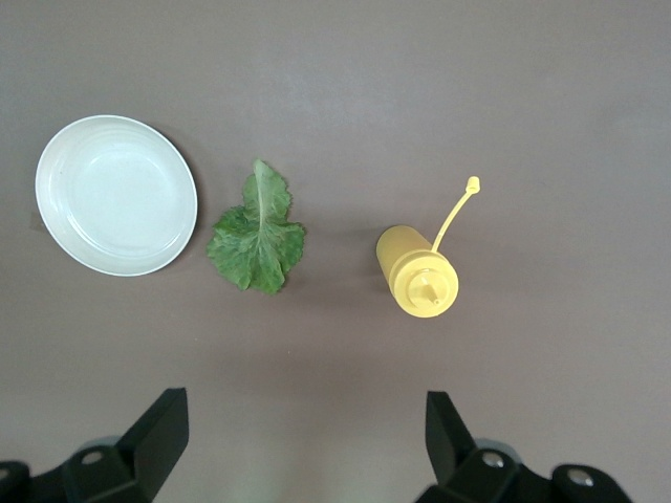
If a robot that mixes up left and right were told to grab the one on the left in this view, which of the yellow bottle at (x=423, y=280) or the leaf would it grab?
1) the leaf 2) the yellow bottle
=> 2) the yellow bottle
Is it accurate to tell a viewer of this photo that the leaf sits on the right side of the yellow bottle at (x=423, y=280)?
1) no 2) yes
=> 1) no
